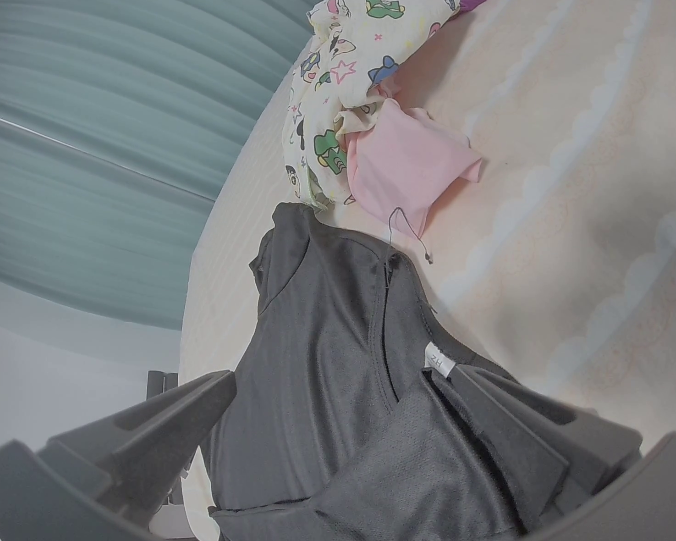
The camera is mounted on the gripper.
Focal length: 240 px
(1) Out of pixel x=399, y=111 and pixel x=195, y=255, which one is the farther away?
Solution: My answer is pixel x=195, y=255.
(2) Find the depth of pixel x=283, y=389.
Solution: Roughly 250 millimetres from the viewpoint.
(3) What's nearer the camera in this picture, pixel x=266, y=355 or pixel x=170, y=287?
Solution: Pixel x=266, y=355, by the look of it.
